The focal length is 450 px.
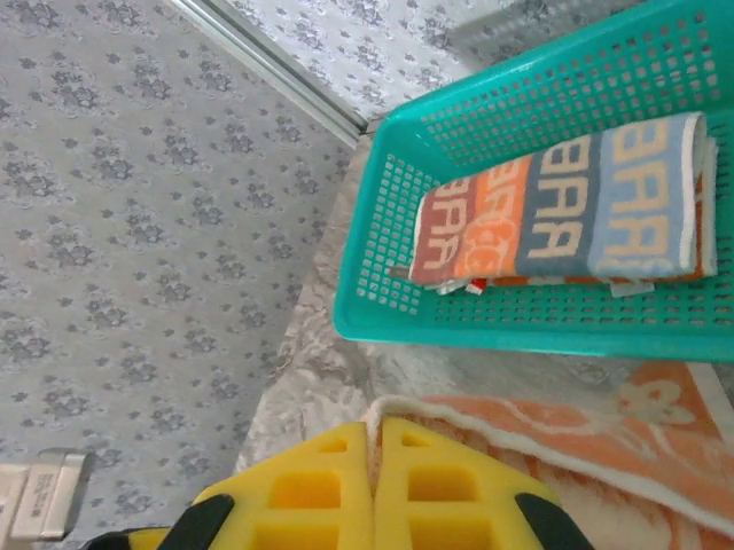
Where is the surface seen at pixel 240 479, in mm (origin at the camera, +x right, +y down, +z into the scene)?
(-20, 31, 69)

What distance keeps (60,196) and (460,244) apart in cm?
45.6

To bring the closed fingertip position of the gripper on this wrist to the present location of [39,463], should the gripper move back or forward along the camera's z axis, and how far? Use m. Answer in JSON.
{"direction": "forward", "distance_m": 0.138}

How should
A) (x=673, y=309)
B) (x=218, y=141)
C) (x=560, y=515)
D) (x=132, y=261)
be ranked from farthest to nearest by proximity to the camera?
(x=218, y=141)
(x=132, y=261)
(x=673, y=309)
(x=560, y=515)

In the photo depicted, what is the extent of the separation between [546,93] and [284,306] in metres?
0.49

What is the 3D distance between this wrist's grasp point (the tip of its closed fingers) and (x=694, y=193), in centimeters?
32.5

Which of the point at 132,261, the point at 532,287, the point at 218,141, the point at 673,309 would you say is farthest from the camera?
the point at 218,141

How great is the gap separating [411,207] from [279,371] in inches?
12.27

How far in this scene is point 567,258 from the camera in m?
0.36

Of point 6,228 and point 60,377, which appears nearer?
point 6,228

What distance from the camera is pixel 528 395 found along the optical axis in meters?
0.39

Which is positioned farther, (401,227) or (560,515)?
(401,227)

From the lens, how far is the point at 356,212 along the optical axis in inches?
18.80

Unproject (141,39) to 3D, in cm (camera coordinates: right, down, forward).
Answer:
(-28.2, -29.3, 55.0)

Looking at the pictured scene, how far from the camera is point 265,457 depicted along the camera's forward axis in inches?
23.51

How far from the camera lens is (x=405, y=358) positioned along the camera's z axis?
49.7cm

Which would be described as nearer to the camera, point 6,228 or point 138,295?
point 6,228

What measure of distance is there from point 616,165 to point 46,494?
43.4 cm

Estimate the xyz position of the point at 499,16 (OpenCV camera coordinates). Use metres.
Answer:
(0.134, -0.265, 0.454)

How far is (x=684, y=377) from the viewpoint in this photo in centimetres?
31.7

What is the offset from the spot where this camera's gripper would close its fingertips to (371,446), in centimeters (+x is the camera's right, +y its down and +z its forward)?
(-0.1, -0.5, -1.4)

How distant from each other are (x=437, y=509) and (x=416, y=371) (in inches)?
16.83

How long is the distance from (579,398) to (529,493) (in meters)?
0.34

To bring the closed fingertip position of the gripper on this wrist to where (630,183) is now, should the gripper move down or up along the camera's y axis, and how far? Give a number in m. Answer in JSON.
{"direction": "up", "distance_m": 0.107}

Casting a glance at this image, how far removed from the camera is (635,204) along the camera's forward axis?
33.8 cm

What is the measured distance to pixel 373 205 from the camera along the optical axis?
0.48m

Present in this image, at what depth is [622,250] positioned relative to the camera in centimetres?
33.1
